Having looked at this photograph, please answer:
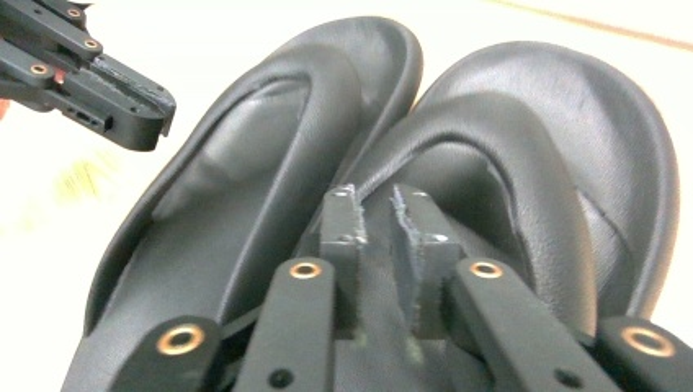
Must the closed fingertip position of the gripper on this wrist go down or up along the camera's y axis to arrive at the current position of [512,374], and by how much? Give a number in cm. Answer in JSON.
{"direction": "down", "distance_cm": 1.8}

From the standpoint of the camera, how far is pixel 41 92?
0.480ft

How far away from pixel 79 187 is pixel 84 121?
141mm

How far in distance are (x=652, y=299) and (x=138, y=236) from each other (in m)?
0.227

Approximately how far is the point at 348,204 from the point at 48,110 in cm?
15.4

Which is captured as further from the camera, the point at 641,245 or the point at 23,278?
the point at 23,278

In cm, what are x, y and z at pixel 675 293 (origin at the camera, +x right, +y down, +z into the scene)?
(11.3, 3.3, 12.1)

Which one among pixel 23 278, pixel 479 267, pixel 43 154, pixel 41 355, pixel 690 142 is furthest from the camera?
pixel 43 154

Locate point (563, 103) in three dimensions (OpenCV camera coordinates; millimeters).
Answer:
(97, -41, 158)

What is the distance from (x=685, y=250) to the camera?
131 millimetres

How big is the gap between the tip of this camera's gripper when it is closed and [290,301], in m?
0.054

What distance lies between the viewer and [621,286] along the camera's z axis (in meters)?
0.114

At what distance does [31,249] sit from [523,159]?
0.317 m

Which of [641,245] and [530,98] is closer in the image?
[641,245]

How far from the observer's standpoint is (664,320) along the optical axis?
11.5 cm

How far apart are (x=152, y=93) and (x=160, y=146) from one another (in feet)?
0.321

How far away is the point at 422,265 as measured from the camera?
76mm

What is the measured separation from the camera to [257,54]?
0.264 m

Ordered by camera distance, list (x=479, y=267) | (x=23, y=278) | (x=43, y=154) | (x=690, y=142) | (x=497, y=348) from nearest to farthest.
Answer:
(x=497, y=348), (x=479, y=267), (x=690, y=142), (x=23, y=278), (x=43, y=154)

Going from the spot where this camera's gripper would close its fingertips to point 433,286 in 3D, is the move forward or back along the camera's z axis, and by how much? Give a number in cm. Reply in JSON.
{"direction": "back", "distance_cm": 3.6}

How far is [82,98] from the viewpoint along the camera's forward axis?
0.501ft

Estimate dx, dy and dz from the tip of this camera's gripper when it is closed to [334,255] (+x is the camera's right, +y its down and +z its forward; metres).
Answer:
(-0.011, 0.006, -0.035)

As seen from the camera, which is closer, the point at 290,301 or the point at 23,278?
the point at 290,301

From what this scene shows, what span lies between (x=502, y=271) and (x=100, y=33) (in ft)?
1.450

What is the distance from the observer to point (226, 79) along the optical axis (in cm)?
26.4

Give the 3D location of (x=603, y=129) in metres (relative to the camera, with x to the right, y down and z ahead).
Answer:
(0.108, -0.027, 0.147)

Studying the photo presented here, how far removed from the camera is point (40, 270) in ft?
0.787
